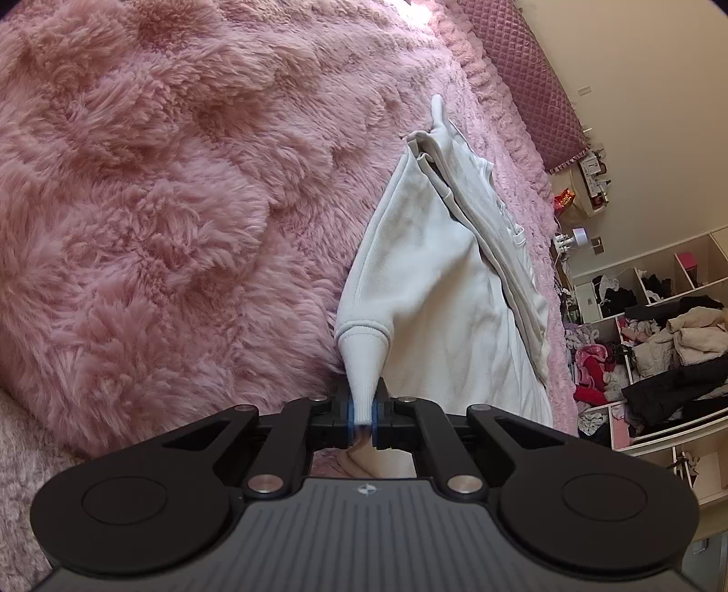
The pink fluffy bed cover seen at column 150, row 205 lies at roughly 0.10 m from the camera.
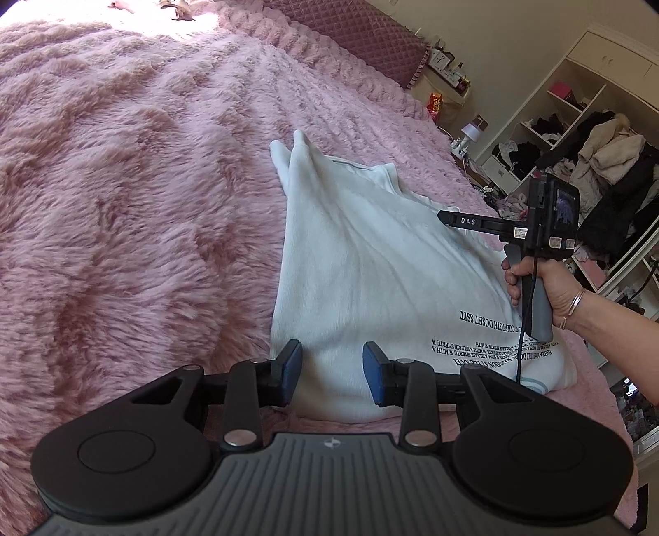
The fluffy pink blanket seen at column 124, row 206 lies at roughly 0.13 m from the camera.
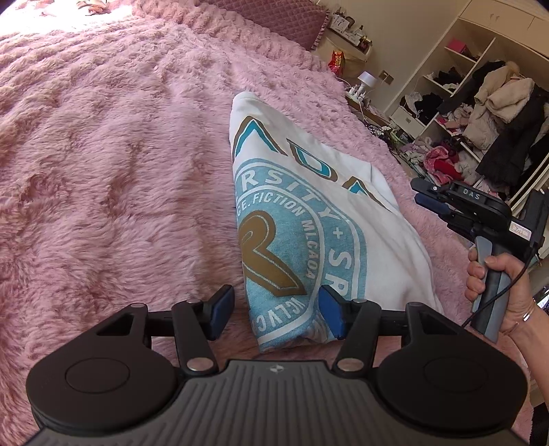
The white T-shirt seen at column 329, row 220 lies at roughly 0.19 m from the camera.
